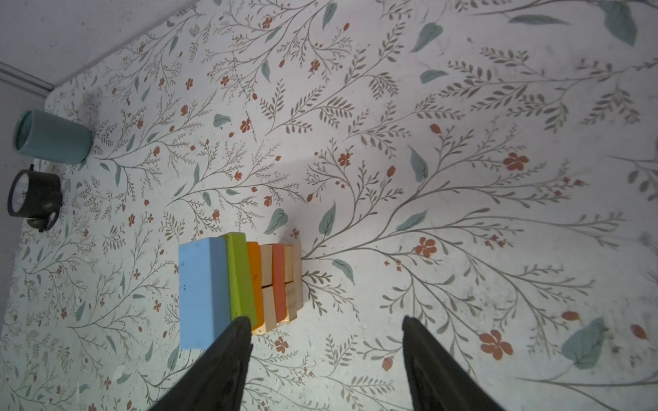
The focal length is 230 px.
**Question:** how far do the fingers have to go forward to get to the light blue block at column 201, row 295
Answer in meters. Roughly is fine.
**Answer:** Approximately 0.04 m.

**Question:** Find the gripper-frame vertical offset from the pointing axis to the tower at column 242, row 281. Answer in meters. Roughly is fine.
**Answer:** 0.03 m down.

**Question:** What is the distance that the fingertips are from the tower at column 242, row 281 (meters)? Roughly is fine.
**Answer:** Approximately 0.08 m.

